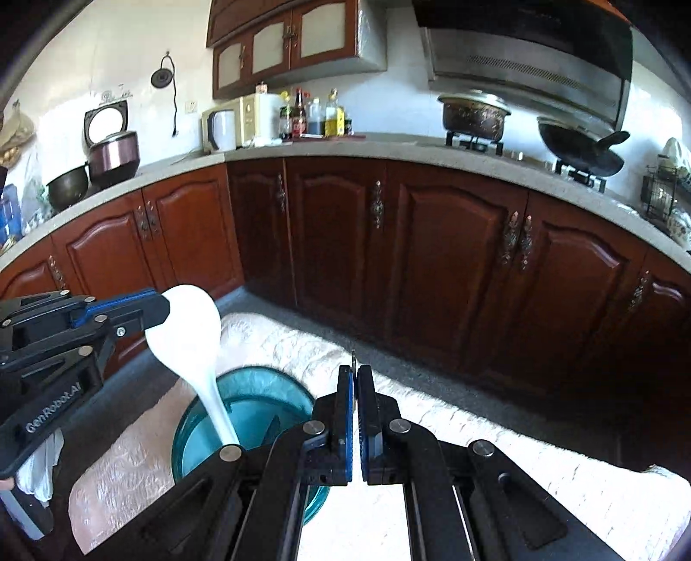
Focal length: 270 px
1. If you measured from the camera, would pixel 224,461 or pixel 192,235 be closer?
Pixel 224,461 is closer to the camera.
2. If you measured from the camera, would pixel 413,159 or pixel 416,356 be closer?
Pixel 413,159 is closer to the camera.
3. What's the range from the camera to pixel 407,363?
It's 1.027 m away.
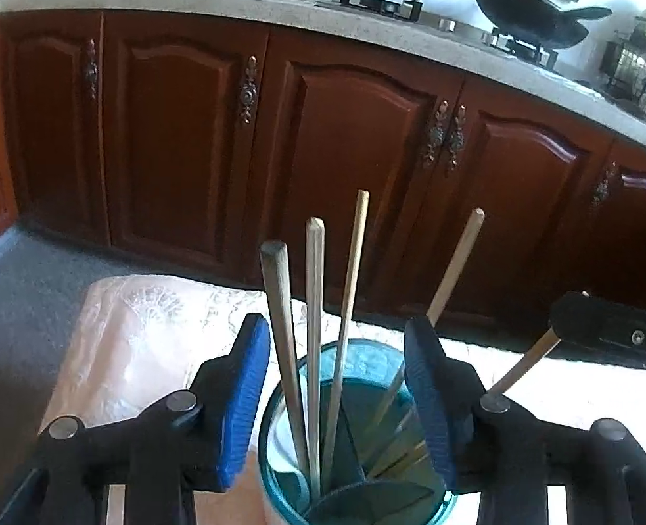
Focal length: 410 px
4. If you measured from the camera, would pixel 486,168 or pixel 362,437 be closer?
Pixel 362,437 is closer to the camera.
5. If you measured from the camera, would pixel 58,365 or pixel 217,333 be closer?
Pixel 217,333 is closer to the camera.
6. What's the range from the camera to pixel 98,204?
It's 0.978 m away.
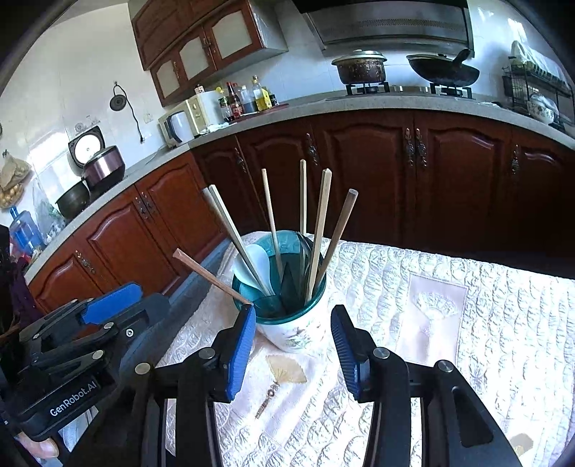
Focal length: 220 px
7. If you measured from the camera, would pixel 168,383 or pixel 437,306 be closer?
Pixel 168,383 is closer to the camera.
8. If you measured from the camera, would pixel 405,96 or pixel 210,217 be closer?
Pixel 405,96 is closer to the camera.
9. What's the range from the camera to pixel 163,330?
It's 1.083 m away.
